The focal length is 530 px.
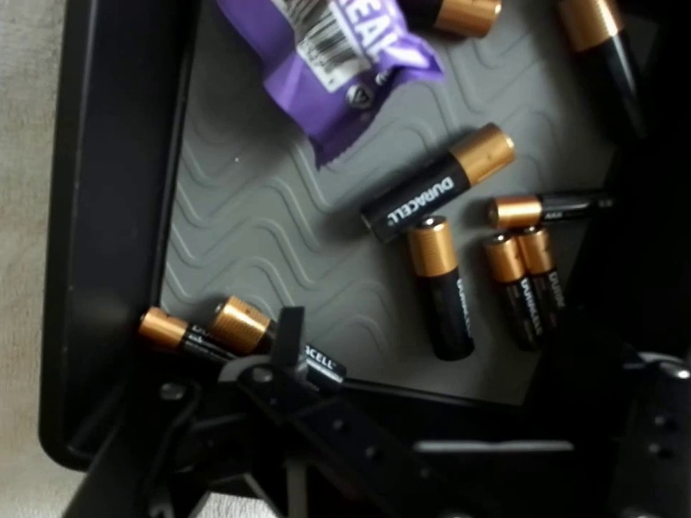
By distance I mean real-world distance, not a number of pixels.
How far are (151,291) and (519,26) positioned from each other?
143 millimetres

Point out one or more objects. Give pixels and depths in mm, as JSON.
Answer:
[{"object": "box", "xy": [106, 216], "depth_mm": 134}, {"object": "brown-tipped batteries", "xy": [437, 185], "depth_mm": 158}, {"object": "purple wrapper", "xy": [333, 86], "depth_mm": 136}]

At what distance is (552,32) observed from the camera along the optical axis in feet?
0.531

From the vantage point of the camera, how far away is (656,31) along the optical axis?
164 millimetres

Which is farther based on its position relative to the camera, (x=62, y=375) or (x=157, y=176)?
(x=157, y=176)

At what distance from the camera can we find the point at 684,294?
0.478ft

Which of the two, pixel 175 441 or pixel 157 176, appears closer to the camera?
pixel 175 441

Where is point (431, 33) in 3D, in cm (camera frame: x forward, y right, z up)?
(15.9, 2.6, 6.7)

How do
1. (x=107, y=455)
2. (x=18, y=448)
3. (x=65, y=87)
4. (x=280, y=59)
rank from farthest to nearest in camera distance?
1. (x=18, y=448)
2. (x=280, y=59)
3. (x=65, y=87)
4. (x=107, y=455)

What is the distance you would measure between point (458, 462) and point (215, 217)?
0.112m

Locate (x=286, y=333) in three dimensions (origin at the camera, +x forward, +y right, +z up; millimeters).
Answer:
(139, -16, -20)

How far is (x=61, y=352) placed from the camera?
13.1cm

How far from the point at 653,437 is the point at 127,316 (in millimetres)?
140

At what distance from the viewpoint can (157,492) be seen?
8.3cm

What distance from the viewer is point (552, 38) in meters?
0.162

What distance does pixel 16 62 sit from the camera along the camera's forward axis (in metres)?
0.155

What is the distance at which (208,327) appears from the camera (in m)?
0.177

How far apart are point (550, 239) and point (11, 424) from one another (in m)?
0.201
